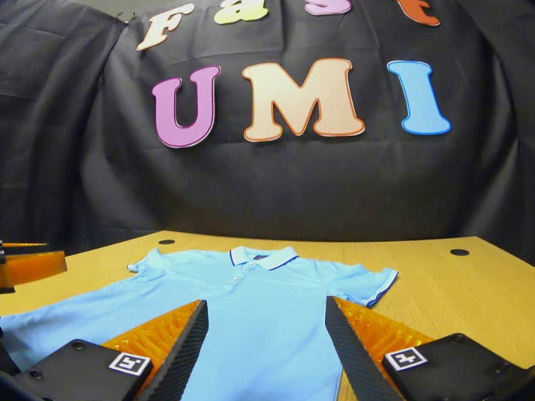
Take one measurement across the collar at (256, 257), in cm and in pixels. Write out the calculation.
True size ≈ 15.0 cm
Endpoints: (230, 257), (293, 258)
Apparent size = √((293 − 230)² + (258 − 257)²) = 63 px
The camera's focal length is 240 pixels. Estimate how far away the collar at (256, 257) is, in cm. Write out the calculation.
Distance = focal length × true size / apparent size = 240 × 15.0 / 63 = 57.1 cm
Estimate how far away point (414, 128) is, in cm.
57.8
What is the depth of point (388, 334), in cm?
8.5
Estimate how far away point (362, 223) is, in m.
0.661
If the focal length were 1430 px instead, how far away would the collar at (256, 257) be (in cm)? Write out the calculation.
Distance = focal length × true size / apparent size = 1430 × 15.0 / 63 = 340.5 cm
